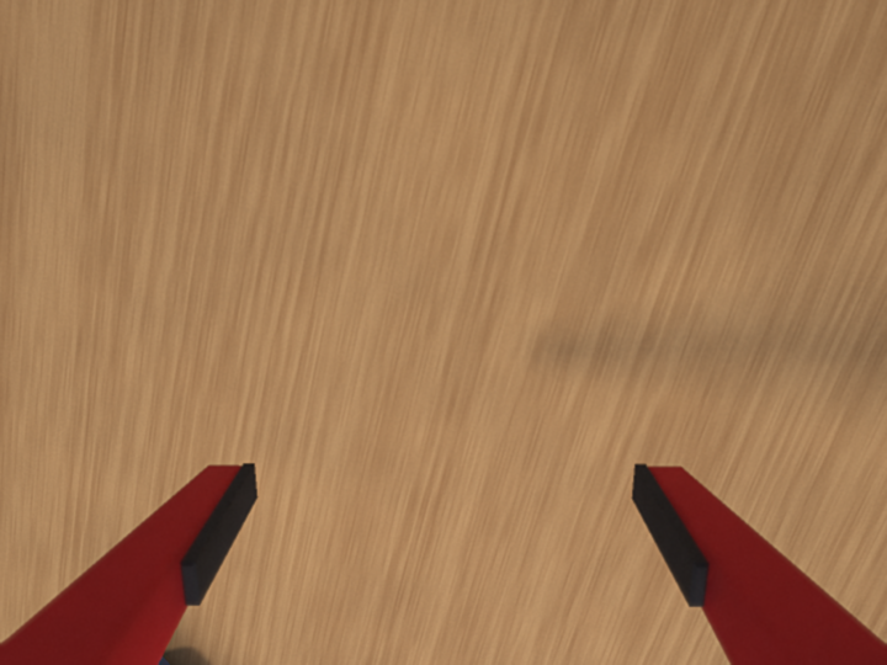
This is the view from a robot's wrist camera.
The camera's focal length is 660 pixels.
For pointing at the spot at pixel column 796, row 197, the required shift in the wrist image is up.
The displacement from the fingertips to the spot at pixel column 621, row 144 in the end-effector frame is 0.04 m right, 0.06 m up and 0.07 m forward.
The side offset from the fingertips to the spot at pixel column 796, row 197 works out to 0.09 m right.
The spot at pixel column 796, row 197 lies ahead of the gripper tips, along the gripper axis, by 0.06 m.
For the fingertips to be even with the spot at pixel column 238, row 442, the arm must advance 0.08 m.
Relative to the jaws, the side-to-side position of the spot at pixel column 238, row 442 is 0.06 m left.
